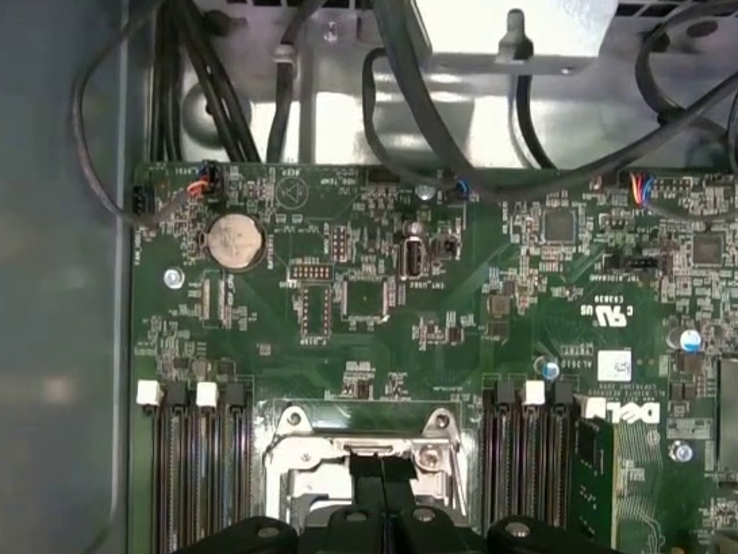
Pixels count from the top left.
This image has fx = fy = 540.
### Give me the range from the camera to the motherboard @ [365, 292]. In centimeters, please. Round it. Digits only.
20

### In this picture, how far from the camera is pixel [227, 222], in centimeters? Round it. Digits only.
20

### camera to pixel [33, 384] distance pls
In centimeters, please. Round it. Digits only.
14

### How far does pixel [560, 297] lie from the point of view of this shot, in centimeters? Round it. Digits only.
21

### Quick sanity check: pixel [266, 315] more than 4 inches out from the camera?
yes

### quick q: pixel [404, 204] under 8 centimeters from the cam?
no

